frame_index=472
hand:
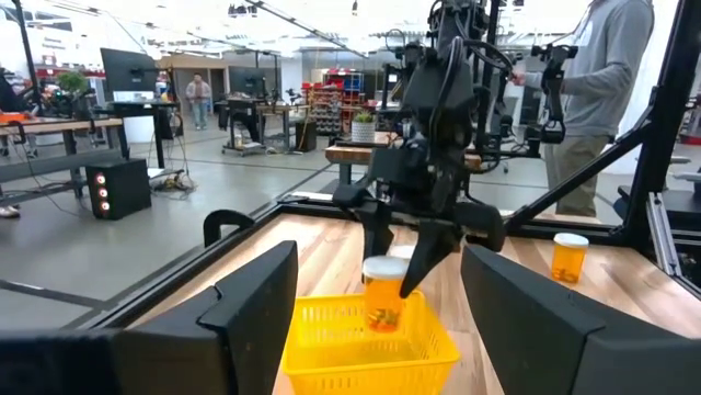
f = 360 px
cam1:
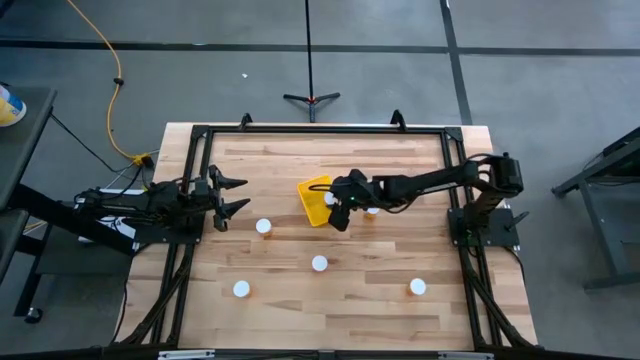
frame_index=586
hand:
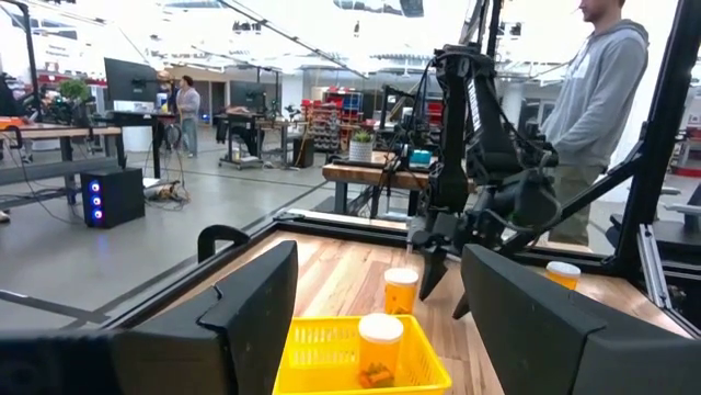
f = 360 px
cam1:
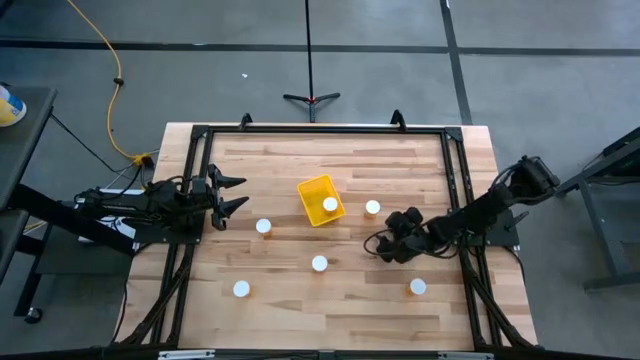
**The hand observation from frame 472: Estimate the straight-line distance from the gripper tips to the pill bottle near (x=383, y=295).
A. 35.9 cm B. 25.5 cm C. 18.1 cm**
B. 25.5 cm

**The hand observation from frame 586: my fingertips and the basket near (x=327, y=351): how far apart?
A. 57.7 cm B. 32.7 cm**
B. 32.7 cm

